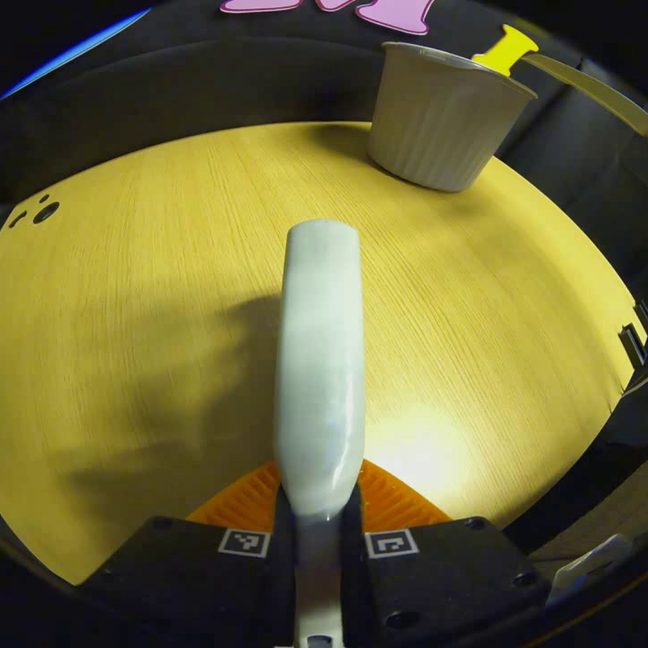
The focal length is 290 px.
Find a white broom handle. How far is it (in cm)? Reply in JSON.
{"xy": [319, 359], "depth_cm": 11.1}
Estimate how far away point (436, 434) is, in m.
0.197
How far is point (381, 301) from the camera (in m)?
0.244
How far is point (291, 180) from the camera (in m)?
0.308
